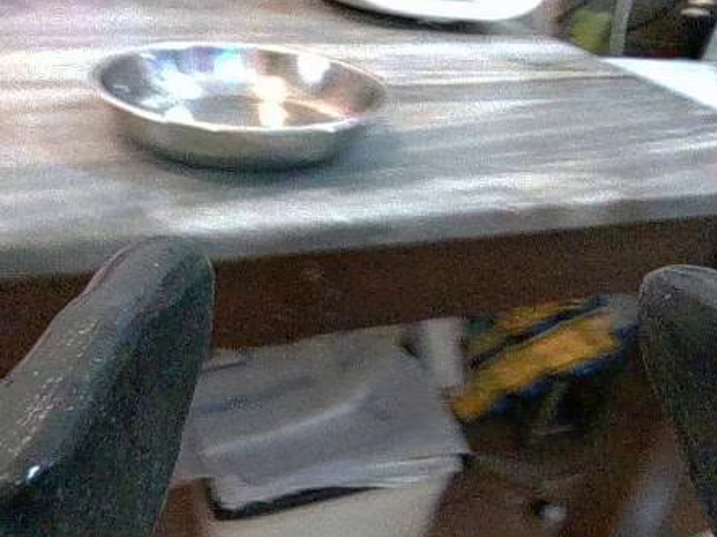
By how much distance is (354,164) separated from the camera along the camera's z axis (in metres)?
0.344

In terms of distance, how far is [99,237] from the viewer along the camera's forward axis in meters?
0.263

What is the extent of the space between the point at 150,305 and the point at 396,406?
2.587ft

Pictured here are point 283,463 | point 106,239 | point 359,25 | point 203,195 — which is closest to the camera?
point 106,239

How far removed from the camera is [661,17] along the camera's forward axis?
0.837 m

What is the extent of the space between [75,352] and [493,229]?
0.281 metres

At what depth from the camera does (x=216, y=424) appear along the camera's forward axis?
77.7cm

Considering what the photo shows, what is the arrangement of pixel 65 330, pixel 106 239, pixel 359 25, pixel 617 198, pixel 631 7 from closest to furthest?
pixel 65 330, pixel 106 239, pixel 617 198, pixel 359 25, pixel 631 7

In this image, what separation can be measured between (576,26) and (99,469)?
1066mm

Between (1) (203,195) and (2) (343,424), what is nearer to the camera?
(1) (203,195)

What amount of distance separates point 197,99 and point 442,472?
1.950 ft

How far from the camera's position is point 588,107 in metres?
0.495

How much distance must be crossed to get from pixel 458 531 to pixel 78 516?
1.019 meters

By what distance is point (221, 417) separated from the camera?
2.584 ft

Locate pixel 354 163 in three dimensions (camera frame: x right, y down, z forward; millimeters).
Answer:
(-2, -56, 346)

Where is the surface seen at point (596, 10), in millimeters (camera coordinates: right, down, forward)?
(354, -384, 948)

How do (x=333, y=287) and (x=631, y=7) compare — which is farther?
(x=631, y=7)

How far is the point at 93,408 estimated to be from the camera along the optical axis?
0.064 metres

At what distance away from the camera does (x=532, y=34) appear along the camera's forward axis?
2.397ft

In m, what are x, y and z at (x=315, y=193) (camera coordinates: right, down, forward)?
(-0.020, -0.036, 0.313)

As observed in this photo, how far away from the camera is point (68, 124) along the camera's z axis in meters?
0.348

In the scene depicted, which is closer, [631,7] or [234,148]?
[234,148]

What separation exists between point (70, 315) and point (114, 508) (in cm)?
2.1
